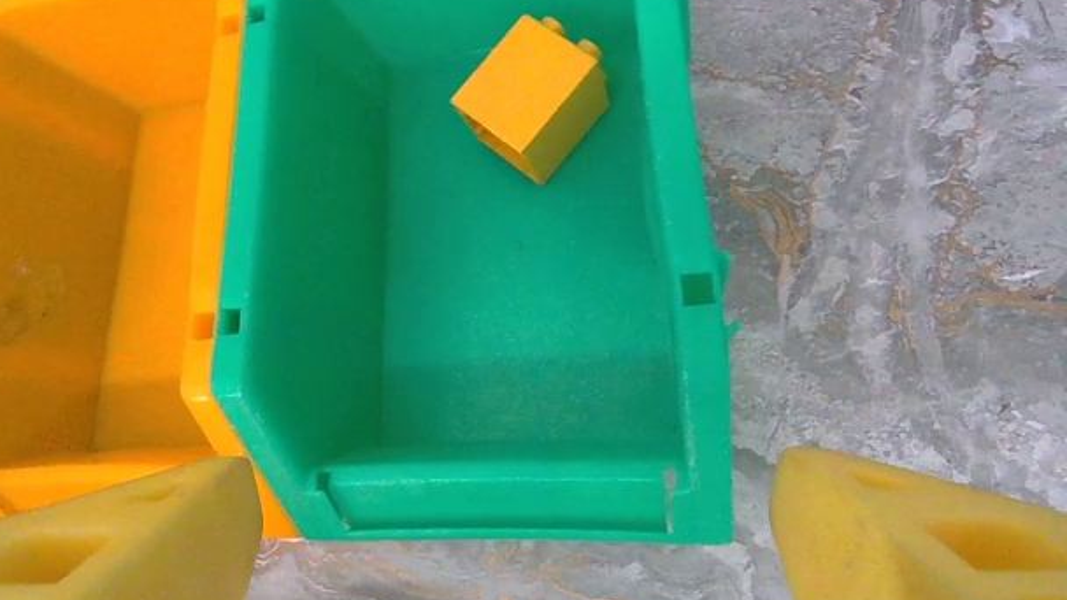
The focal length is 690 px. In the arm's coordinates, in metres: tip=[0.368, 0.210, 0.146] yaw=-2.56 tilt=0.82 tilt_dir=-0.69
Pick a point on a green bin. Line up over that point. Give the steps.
Green bin: at (471, 367)
Spot straight below the gripper: (615, 473)
Offset right in the picture: about -0.053 m
Offset up in the picture: about 0.034 m
Picture right, in the arm's axes = (cos(yaw), sin(yaw)) = (cos(-2.56), sin(-2.56)) = (-0.836, -0.549)
Picture up, in the arm's axes = (-sin(yaw), cos(yaw)) = (0.549, -0.836)
Move = offset right * picture right + offset up * picture up = -0.053 * (-0.836, -0.549) + 0.034 * (0.549, -0.836) = (0.063, 0.001) m
New position = tip + move = (0.368, 0.210) + (0.063, 0.001) = (0.431, 0.211) m
Distance to move = sqrt(0.063^2 + 0.001^2) = 0.063 m
Lined up already (within 0.02 m)? 0.063 >= 0.02, so no
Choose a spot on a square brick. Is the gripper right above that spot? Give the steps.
Square brick: at (532, 100)
Spot straight below the gripper: (615, 473)
Offset right in the picture: about -0.021 m
Offset up in the picture: about 0.111 m
Picture right, in the arm's axes = (cos(yaw), sin(yaw)) = (cos(-2.56), sin(-2.56)) = (-0.836, -0.549)
Picture up, in the arm's axes = (-sin(yaw), cos(yaw)) = (0.549, -0.836)
Move = offset right * picture right + offset up * picture up = -0.021 * (-0.836, -0.549) + 0.111 * (0.549, -0.836) = (0.078, -0.081) m
New position = tip + move = (0.368, 0.210) + (0.078, -0.081) = (0.446, 0.129) m
Distance to move = sqrt(0.078^2 + (-0.081)^2) = 0.112 m
Lined up (within 0.02 m)? 0.112 >= 0.02, so no
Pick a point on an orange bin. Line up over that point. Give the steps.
Orange bin: at (67, 209)
Spot straight below the gripper: (615, 473)
Offset right in the picture: about -0.203 m
Offset up in the picture: about 0.096 m
Picture right, in the arm's axes = (cos(yaw), sin(yaw)) = (cos(-2.56), sin(-2.56)) = (-0.836, -0.549)
Picture up, in the arm's axes = (-sin(yaw), cos(yaw)) = (0.549, -0.836)
Move = offset right * picture right + offset up * picture up = -0.203 * (-0.836, -0.549) + 0.096 * (0.549, -0.836) = (0.222, 0.031) m
New position = tip + move = (0.368, 0.210) + (0.222, 0.031) = (0.590, 0.241) m
Distance to move = sqrt(0.222^2 + 0.031^2) = 0.224 m
Lined up already (within 0.02 m)? 0.224 >= 0.02, so no
